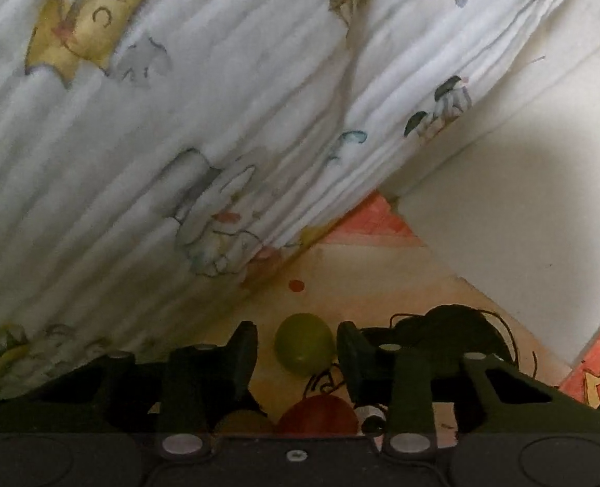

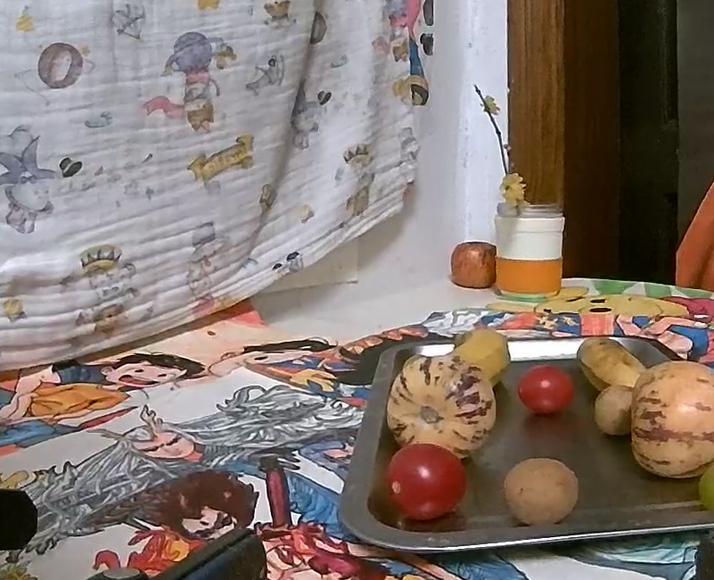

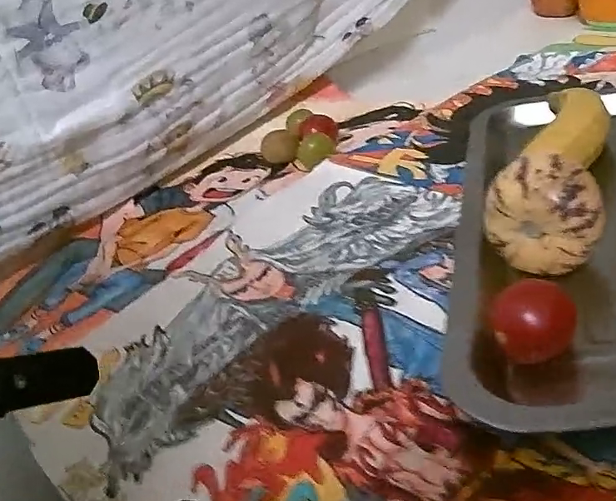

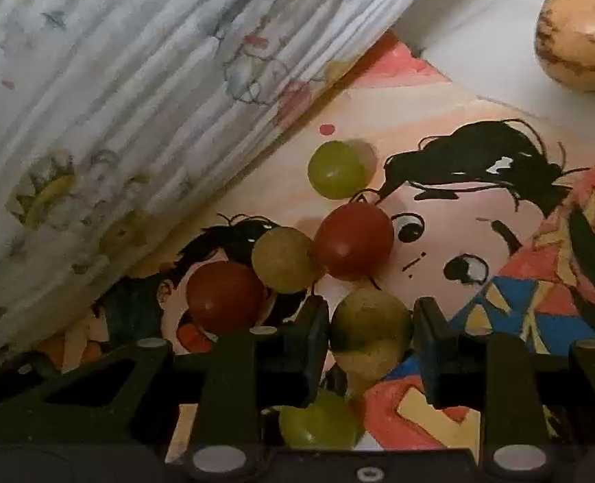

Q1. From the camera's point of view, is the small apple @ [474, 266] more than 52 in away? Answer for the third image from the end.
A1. No

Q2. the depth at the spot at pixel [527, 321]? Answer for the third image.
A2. 7.8 in

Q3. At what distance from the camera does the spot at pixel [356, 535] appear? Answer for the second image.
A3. 8.6 in

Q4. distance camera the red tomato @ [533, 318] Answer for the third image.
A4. 7.8 in

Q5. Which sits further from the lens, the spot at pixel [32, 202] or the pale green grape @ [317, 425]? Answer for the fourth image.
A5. The spot at pixel [32, 202]

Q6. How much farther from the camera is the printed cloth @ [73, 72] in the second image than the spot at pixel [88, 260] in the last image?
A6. 8.8 in

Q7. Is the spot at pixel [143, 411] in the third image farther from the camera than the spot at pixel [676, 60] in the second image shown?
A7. No

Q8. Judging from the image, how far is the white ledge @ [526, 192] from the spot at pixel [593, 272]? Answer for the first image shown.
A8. 2.2 in

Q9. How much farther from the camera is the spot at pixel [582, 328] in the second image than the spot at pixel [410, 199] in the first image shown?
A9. 13.3 in

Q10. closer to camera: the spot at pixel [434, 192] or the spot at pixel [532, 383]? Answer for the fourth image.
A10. The spot at pixel [532, 383]

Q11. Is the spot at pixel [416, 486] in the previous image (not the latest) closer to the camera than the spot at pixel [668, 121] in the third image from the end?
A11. Yes

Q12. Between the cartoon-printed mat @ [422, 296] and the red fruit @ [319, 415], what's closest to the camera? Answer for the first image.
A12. The red fruit

